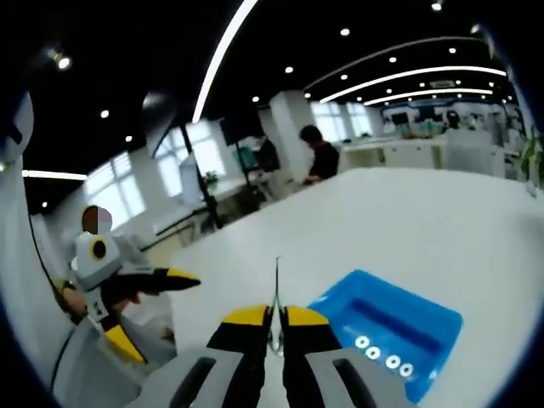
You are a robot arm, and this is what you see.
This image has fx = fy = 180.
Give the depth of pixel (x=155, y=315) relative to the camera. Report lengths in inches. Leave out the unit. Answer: 19.8
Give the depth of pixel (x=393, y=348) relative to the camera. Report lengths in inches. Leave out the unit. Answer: 5.2
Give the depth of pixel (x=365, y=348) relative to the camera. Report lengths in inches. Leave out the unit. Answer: 5.9
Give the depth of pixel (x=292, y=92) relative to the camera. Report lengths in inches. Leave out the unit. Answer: 127.5
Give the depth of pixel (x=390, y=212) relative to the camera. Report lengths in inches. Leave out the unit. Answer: 17.0
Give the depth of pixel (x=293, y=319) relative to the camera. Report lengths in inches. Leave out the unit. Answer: 3.3
